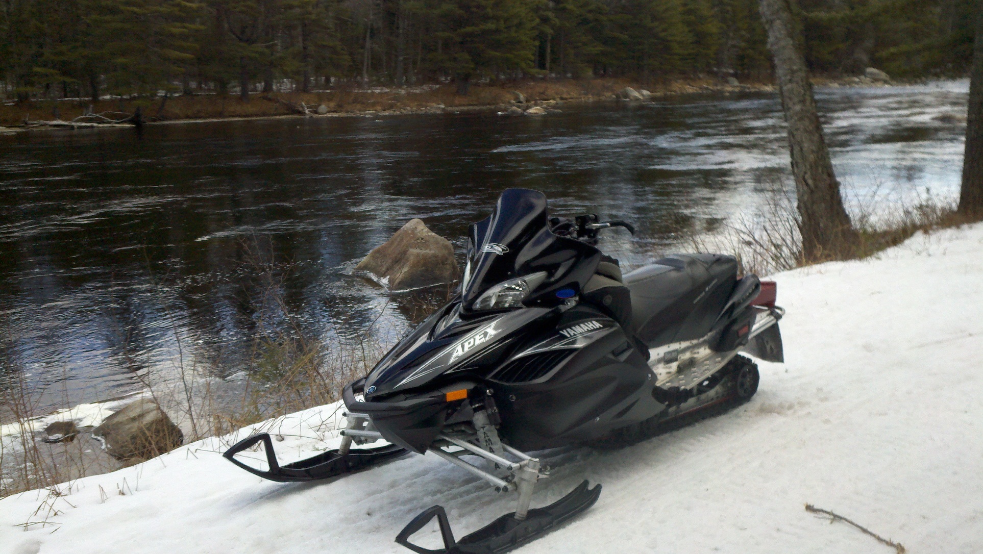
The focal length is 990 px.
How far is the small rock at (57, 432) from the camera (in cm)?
679.0
